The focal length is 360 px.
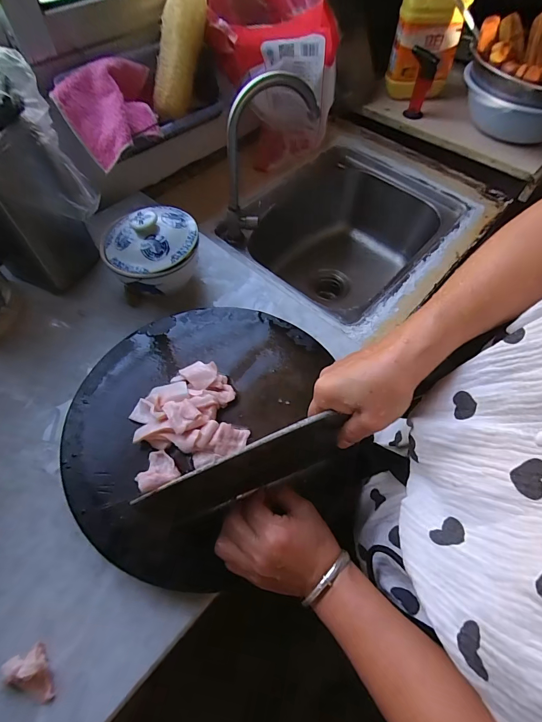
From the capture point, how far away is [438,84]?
0.87 m

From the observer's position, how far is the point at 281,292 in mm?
584

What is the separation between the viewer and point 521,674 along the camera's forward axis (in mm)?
156

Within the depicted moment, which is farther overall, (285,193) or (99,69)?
(285,193)

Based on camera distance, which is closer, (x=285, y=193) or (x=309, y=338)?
(x=309, y=338)

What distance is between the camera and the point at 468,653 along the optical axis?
188 millimetres

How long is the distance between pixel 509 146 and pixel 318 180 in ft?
1.38

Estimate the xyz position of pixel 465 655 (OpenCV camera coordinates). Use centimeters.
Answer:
(10.4, 15.7, 19.0)

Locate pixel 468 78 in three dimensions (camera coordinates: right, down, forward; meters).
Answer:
(0.408, -0.584, 0.736)

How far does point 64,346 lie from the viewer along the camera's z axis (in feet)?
1.70

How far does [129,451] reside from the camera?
39.7 centimetres

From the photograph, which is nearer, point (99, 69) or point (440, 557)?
point (440, 557)

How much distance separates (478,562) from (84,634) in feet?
1.21

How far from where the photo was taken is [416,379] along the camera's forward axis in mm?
281

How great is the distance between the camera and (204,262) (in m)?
0.60

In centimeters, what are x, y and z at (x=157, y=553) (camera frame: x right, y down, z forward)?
(-11.0, 18.7, 34.6)

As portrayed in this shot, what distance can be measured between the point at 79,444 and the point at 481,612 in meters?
0.39

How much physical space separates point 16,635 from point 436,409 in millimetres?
455

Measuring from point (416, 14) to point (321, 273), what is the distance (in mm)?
563

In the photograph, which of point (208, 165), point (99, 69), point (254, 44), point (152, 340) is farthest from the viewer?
point (208, 165)

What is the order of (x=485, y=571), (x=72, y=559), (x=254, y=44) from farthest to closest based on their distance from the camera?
(x=254, y=44) > (x=72, y=559) > (x=485, y=571)

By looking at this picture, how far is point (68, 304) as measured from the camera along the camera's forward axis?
0.55 m

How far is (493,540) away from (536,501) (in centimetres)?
3.5
